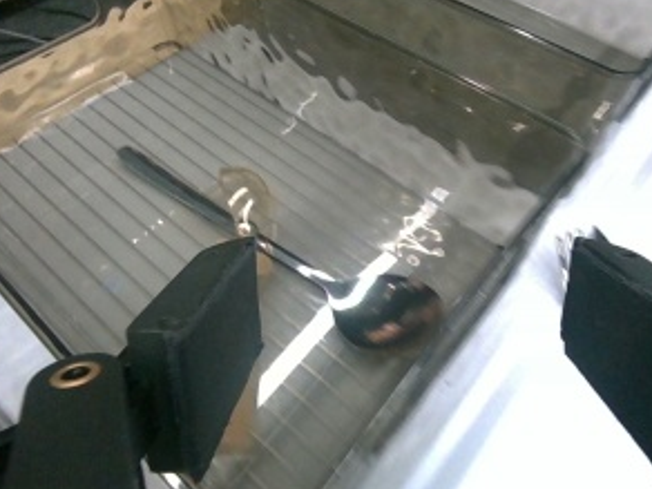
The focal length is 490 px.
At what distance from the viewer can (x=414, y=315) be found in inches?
7.21

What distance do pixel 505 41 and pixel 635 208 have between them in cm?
11.3

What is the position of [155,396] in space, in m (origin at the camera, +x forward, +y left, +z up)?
(0.071, 0.024, -0.022)

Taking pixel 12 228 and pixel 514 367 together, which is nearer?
pixel 514 367

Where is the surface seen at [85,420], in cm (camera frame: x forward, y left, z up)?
(6.0, 2.8, -2.1)

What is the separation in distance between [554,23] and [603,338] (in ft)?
1.00

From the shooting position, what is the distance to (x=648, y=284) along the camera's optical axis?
74 millimetres

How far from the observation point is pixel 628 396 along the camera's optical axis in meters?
0.08

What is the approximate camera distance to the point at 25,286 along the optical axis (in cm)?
22.1

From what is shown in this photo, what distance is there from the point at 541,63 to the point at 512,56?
0.50 inches

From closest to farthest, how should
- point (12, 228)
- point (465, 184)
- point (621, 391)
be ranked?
point (621, 391) → point (465, 184) → point (12, 228)

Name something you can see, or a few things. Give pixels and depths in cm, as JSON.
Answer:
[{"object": "smoked bin", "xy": [264, 39], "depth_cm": 25.3}, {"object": "spoon", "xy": [380, 307], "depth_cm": 18.8}]

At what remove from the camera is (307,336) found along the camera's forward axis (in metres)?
0.20

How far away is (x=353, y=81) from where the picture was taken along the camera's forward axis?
218mm

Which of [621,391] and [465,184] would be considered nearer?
[621,391]

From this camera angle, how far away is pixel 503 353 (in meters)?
0.19

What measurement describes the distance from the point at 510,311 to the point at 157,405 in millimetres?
168

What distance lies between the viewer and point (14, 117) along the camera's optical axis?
26.7 cm
